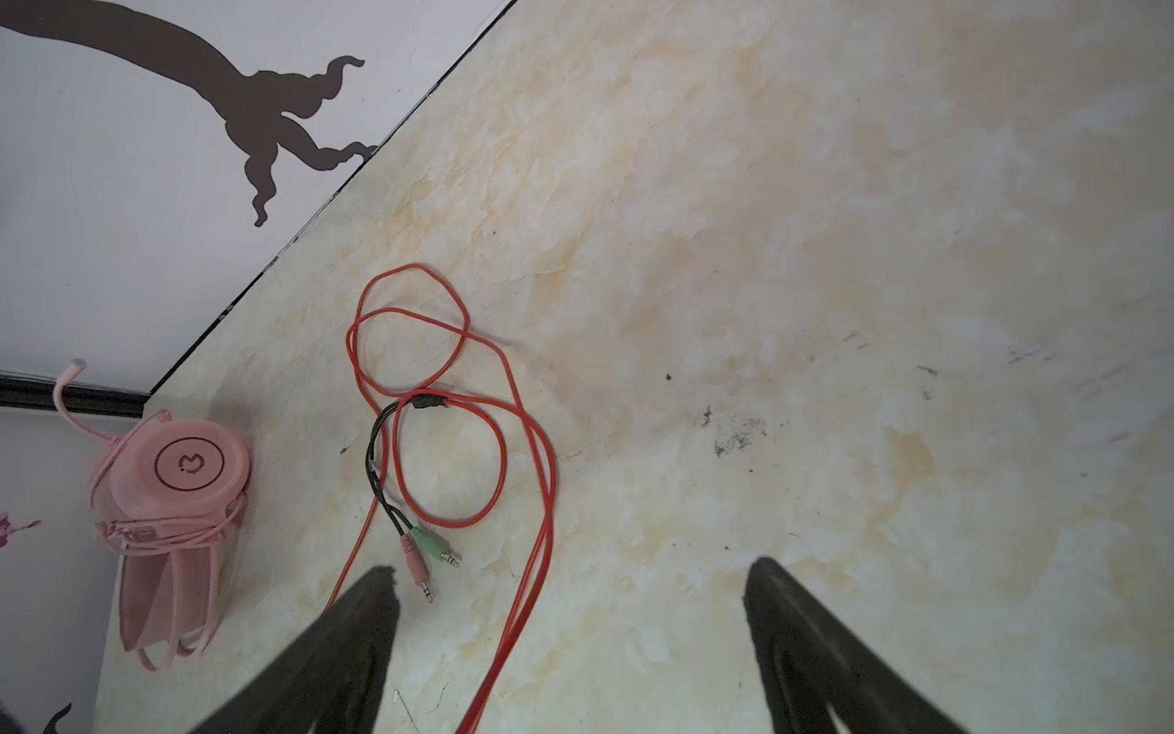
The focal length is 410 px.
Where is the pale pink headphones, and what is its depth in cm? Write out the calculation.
Location: (169, 478)
Edge pixels: (99, 521), (246, 479)
Size in the image = √((246 − 99)² + (521 − 479)²) = 153 px
Real size ≈ 14.9 cm
Depth = focal length × real size ÷ size in the image = 410 × 14.9 ÷ 153 = 39.9 cm
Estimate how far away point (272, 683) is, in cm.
6.3
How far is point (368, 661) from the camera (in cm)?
8.3
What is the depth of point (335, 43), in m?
0.414
